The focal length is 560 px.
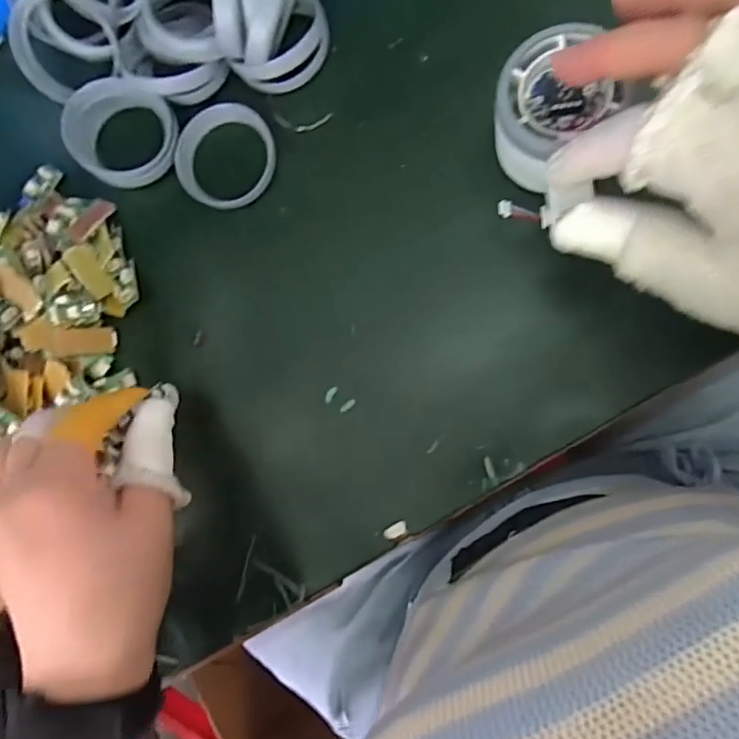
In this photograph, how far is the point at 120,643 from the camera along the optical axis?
22.4cm

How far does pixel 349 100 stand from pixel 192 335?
16.4 cm

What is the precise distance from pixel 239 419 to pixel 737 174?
255 mm

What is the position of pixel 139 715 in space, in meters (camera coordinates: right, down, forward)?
(-0.096, 0.144, 0.233)

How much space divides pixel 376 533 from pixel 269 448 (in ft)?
0.248

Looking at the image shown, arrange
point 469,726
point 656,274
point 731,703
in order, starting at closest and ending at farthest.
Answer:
point 731,703, point 469,726, point 656,274

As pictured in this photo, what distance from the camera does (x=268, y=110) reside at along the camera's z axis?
0.333 meters

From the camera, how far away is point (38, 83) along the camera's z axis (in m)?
0.342

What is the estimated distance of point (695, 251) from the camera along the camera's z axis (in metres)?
0.193

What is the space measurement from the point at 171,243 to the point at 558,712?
296mm

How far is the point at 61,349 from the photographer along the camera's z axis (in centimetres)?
33.6

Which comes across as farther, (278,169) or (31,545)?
(278,169)

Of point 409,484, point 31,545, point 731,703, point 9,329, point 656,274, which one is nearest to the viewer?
point 731,703

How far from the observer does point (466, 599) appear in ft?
0.965

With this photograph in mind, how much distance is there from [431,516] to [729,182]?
19.8 cm

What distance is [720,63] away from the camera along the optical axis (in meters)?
0.174

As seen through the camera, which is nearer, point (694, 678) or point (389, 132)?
point (694, 678)

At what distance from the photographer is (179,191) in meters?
0.332

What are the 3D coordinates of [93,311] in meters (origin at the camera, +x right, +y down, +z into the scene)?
(-0.164, -0.034, 0.333)

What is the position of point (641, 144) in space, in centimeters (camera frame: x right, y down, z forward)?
(8.6, -7.1, 17.7)

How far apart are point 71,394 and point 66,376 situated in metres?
0.011

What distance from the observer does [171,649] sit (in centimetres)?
31.1

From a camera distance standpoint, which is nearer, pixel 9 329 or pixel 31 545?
pixel 31 545
